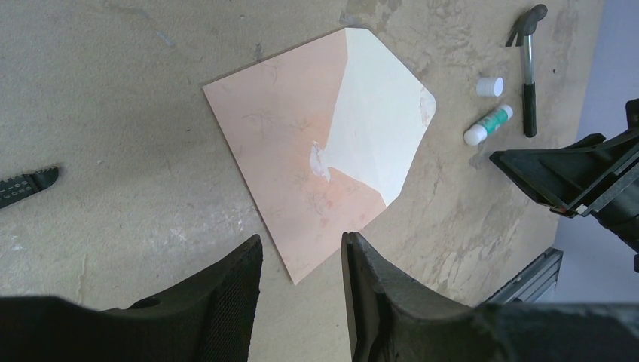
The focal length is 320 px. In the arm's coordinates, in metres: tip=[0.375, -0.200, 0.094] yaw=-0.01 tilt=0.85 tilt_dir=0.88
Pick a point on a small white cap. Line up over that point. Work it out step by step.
Small white cap: at (489, 88)
Where the gripper would land: (238, 198)
Gap right in the image ≈ 0.279 m
Gap up in the image ≈ 0.084 m
Image right, in the arm's axes = (cos(yaw), sin(yaw)) = (cos(-0.01), sin(-0.01)) = (1.000, -0.010)
Image up, in the arm's axes = (-sin(yaw), cos(yaw)) = (0.010, 1.000)
Move = gap right · image right + gap up · image up = 0.279 · (1.000, -0.010) + 0.084 · (0.010, 1.000) = (0.280, 0.081) m
Goal = tip + move = (0.375, -0.200) + (0.280, 0.081) = (0.655, -0.119) m
Distance to move = √(0.280² + 0.081²) = 0.291 m
Lined up already (within 0.02 m)? 0.291 ≥ 0.02, so no
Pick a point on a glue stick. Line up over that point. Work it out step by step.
Glue stick: at (491, 122)
Where the gripper would land: (238, 198)
Gap right in the image ≈ 0.291 m
Gap up in the image ≈ 0.048 m
Image right, in the arm's axes = (cos(yaw), sin(yaw)) = (cos(-0.01), sin(-0.01)) = (1.000, -0.010)
Image up, in the arm's axes = (-sin(yaw), cos(yaw)) = (0.010, 1.000)
Move = gap right · image right + gap up · image up = 0.291 · (1.000, -0.010) + 0.048 · (0.010, 1.000) = (0.291, 0.045) m
Goal = tip + move = (0.375, -0.200) + (0.291, 0.045) = (0.666, -0.155) m
Distance to move = √(0.291² + 0.045²) = 0.294 m
Lined up already (within 0.02 m)? 0.294 ≥ 0.02, so no
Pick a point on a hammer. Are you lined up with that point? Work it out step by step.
Hammer: at (524, 26)
Where the gripper would land: (238, 198)
Gap right in the image ≈ 0.333 m
Gap up in the image ≈ 0.153 m
Image right, in the arm's axes = (cos(yaw), sin(yaw)) = (cos(-0.01), sin(-0.01)) = (1.000, -0.010)
Image up, in the arm's axes = (-sin(yaw), cos(yaw)) = (0.010, 1.000)
Move = gap right · image right + gap up · image up = 0.333 · (1.000, -0.010) + 0.153 · (0.010, 1.000) = (0.335, 0.150) m
Goal = tip + move = (0.375, -0.200) + (0.335, 0.150) = (0.710, -0.050) m
Distance to move = √(0.335² + 0.150²) = 0.367 m
Lined up (within 0.02 m)? 0.367 ≥ 0.02, so no
